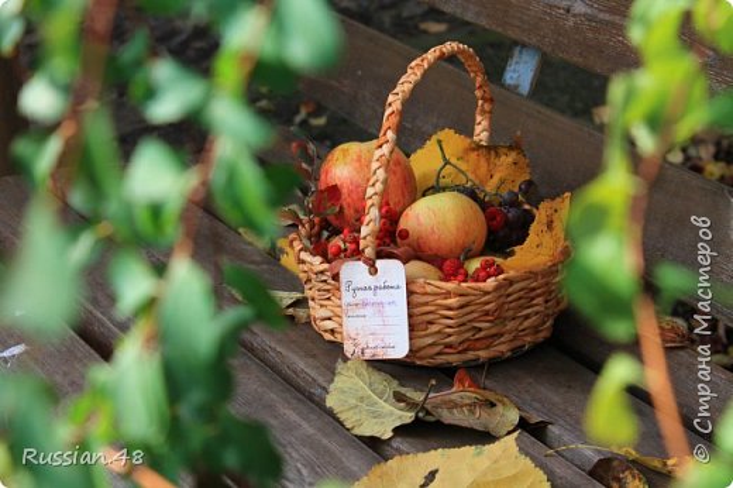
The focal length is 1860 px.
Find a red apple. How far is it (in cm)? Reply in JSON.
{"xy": [357, 178], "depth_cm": 146.8}
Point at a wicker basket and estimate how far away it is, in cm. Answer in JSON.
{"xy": [439, 302], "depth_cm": 135.2}
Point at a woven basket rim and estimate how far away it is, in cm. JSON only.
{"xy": [529, 271], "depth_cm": 136.6}
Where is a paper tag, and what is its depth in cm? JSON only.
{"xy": [375, 310], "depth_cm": 136.4}
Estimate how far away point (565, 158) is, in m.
1.60
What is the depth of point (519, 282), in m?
1.36
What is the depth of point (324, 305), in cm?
139.7
